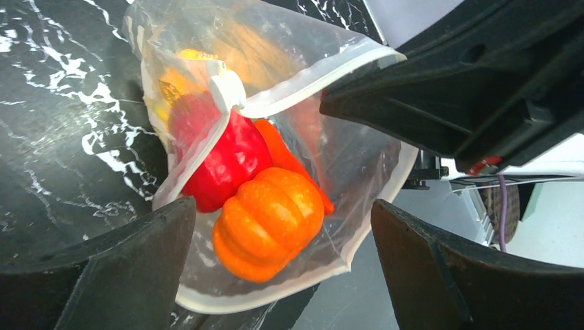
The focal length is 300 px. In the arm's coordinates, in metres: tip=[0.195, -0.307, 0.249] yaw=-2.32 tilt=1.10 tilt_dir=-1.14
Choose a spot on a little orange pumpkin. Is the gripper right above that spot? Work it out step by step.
Little orange pumpkin: pixel (268, 223)
Spot straight below the gripper: (236, 201)
Gap right in the picture: about 0.012 m
Gap up in the picture: about -0.012 m
Picture right, in the arm's axes = (cos(yaw), sin(yaw)) = (cos(-2.32), sin(-2.32)) = (-0.681, -0.732)
Picture up, in the arm's axes = (-sin(yaw), cos(yaw)) = (0.732, -0.681)
Move = gap right * picture right + gap up * picture up = 0.012 * (-0.681, -0.732) + (-0.012) * (0.732, -0.681) = (-0.017, -0.001) m
Goal = tip + move = (0.195, -0.307) + (-0.017, -0.001) = (0.178, -0.308) m
Length of the move = sqrt((-0.017)^2 + (-0.001)^2) = 0.017 m
Lined up (within 0.02 m)? 0.017 < 0.02, so yes
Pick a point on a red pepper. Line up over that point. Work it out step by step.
Red pepper: pixel (237, 158)
Spot straight below the gripper: (236, 201)
Gap right in the picture: about 0.006 m
Gap up in the picture: about 0.029 m
Picture right, in the arm's axes = (cos(yaw), sin(yaw)) = (cos(-2.32), sin(-2.32)) = (-0.681, -0.732)
Picture up, in the arm's axes = (-sin(yaw), cos(yaw)) = (0.732, -0.681)
Move = gap right * picture right + gap up * picture up = 0.006 * (-0.681, -0.732) + 0.029 * (0.732, -0.681) = (0.017, -0.024) m
Goal = tip + move = (0.195, -0.307) + (0.017, -0.024) = (0.212, -0.331) m
Length of the move = sqrt(0.017^2 + (-0.024)^2) = 0.029 m
Lined up before the move (within 0.02 m)? 0.029 >= 0.02, so no
